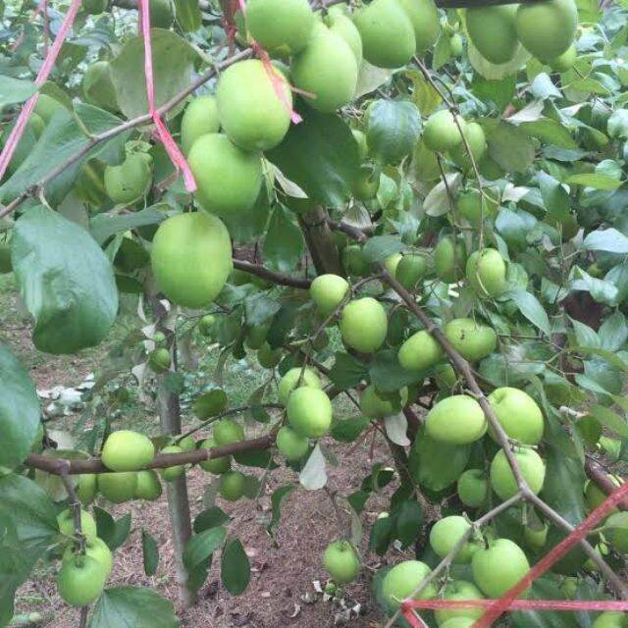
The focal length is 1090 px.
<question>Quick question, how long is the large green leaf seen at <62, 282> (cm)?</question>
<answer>8.5</answer>
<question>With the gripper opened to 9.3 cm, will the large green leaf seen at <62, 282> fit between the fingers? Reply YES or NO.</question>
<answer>YES.</answer>
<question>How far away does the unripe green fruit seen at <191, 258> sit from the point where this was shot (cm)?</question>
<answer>62.5</answer>
